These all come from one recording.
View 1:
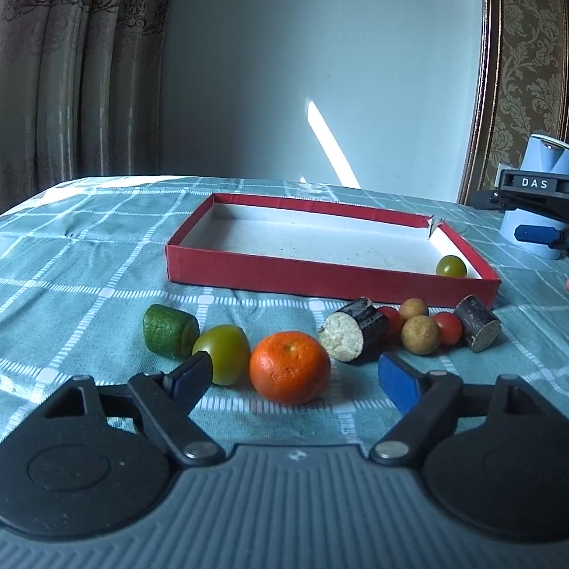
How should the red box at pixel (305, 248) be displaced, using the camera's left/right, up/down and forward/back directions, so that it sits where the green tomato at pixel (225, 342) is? left: 48 mm, down: 68 mm, back: 195 mm
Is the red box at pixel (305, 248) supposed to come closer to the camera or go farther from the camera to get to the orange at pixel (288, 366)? closer
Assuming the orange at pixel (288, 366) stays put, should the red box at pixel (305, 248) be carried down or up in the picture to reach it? down
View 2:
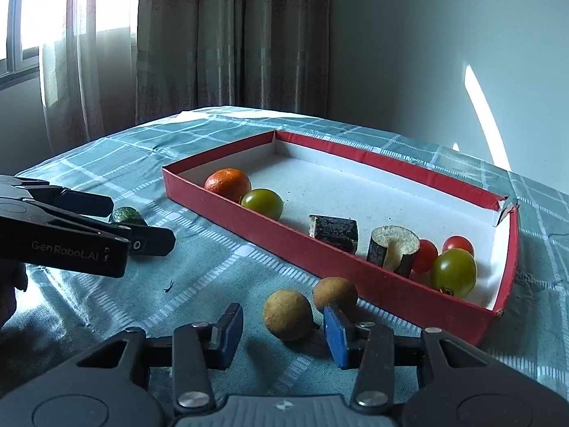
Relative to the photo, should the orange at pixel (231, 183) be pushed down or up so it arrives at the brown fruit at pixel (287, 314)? down
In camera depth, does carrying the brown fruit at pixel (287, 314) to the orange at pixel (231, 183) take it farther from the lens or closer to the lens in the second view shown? farther
